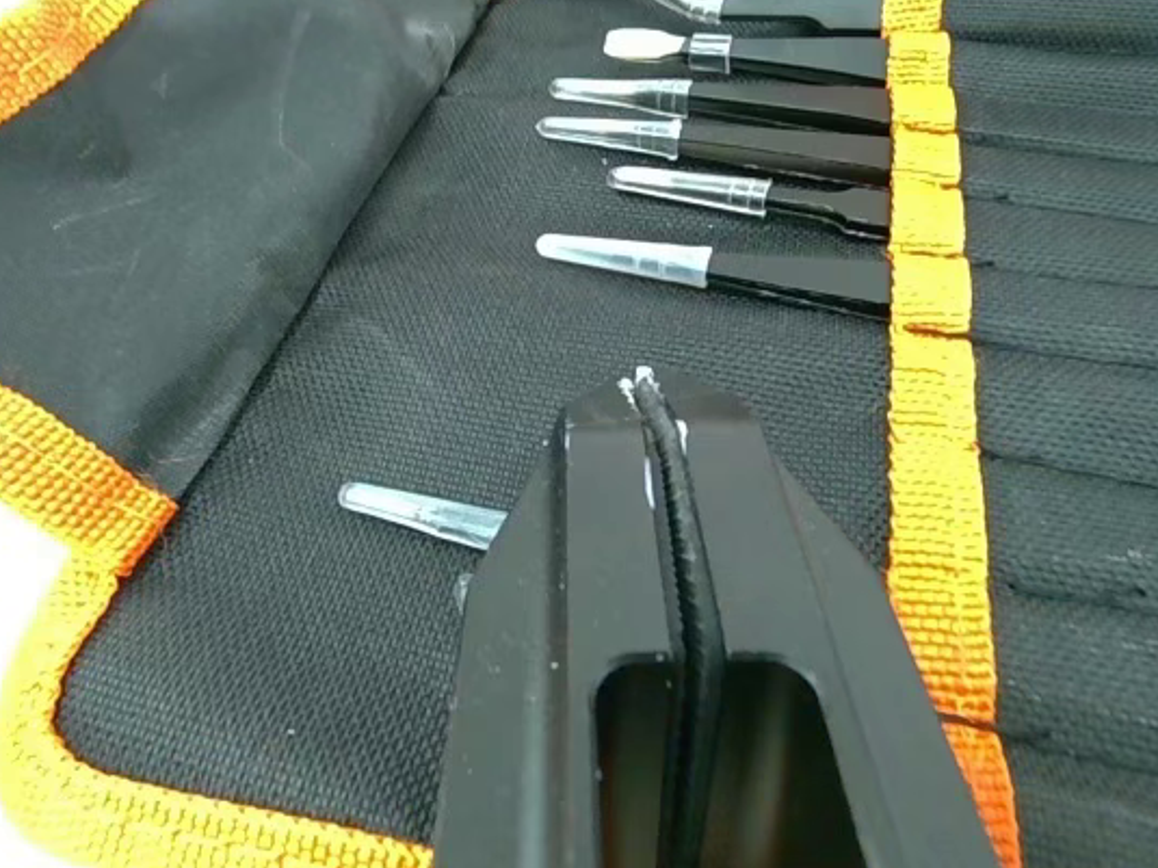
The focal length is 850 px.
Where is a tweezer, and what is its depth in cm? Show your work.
Location: (804, 154)
Edge pixels: (537, 129), (890, 162)
Size in pixels = sqrt((890 - 537)^2 + (162 - 129)^2) = 355 px
Actual size ≈ 5.8 cm
Distance = focal length * actual size / size in pixels = 850 * 5.8 / 355 = 13.9 cm
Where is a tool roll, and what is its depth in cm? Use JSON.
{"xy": [206, 219], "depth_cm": 11.7}
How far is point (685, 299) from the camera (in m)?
0.121
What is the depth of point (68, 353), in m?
0.101
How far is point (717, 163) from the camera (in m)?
0.139
